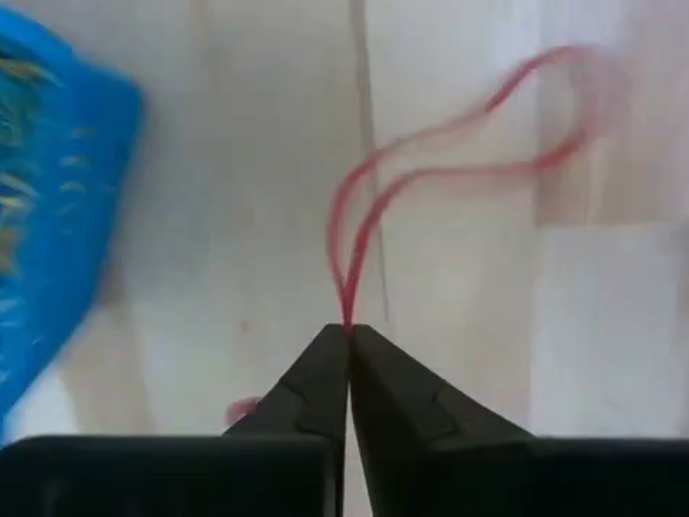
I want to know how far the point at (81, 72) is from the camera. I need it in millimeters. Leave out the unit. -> 104
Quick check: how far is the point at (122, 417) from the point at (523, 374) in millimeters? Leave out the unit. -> 148
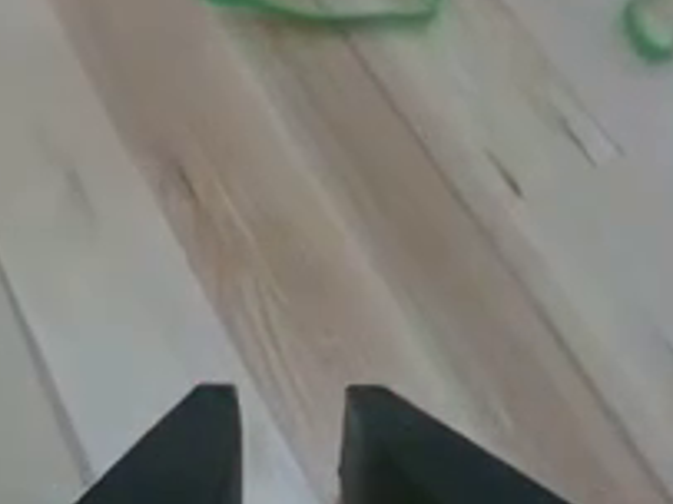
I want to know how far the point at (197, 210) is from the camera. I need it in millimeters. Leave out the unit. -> 281
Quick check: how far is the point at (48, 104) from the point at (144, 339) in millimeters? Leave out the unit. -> 76
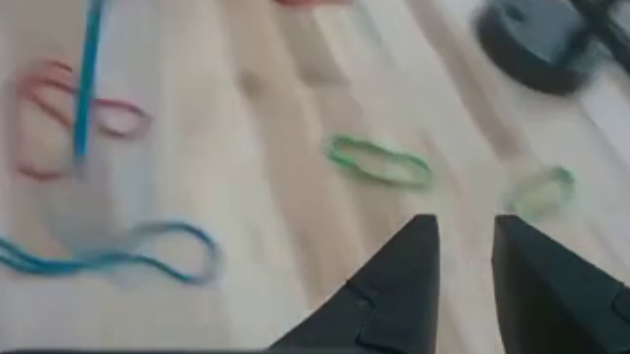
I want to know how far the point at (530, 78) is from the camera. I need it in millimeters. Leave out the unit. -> 479
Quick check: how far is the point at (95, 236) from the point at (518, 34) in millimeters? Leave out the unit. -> 366
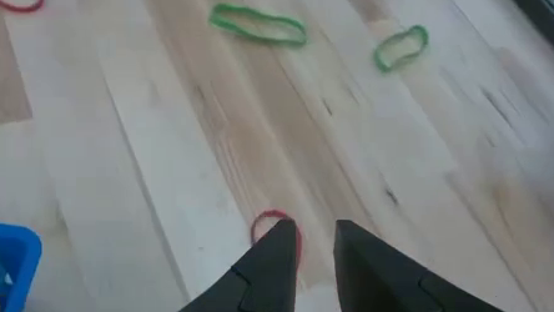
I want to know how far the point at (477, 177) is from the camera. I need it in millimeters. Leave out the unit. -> 305
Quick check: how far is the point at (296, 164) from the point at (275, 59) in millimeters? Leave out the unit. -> 88
